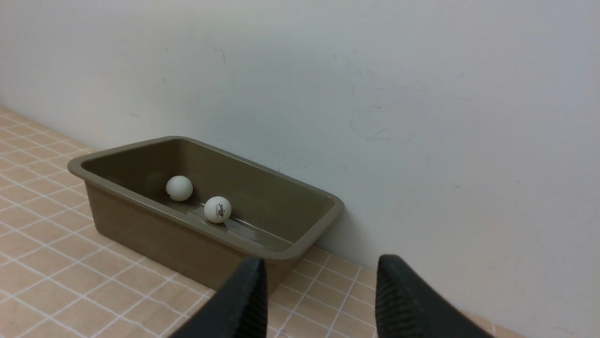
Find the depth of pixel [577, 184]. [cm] 50.8 centimeters
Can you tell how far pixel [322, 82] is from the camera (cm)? 59.6 centimeters
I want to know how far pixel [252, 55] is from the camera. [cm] 62.6 centimeters
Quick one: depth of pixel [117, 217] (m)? 0.507 meters
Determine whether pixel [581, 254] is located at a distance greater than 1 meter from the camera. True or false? False
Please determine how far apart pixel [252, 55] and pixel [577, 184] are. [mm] 458 millimeters
